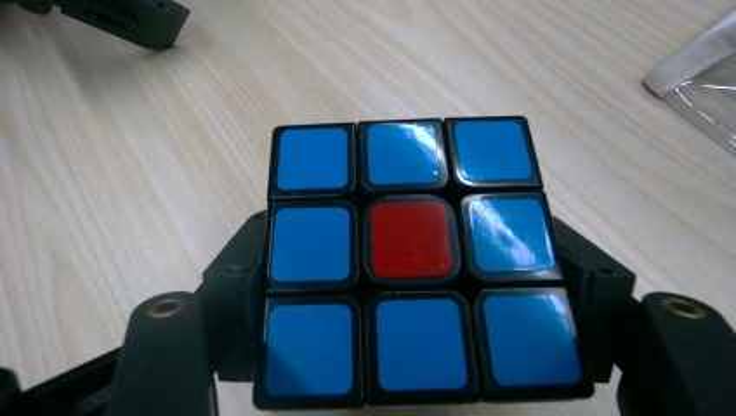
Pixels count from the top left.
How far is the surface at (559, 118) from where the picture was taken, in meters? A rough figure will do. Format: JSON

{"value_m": 0.15}

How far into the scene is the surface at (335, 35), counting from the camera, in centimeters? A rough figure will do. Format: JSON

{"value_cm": 17}

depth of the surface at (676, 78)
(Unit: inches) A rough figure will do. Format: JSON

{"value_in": 6}

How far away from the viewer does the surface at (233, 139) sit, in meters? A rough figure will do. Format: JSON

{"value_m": 0.15}

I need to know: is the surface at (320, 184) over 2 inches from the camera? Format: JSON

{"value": true}

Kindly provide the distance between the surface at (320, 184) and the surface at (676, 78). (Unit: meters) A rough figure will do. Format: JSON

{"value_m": 0.16}

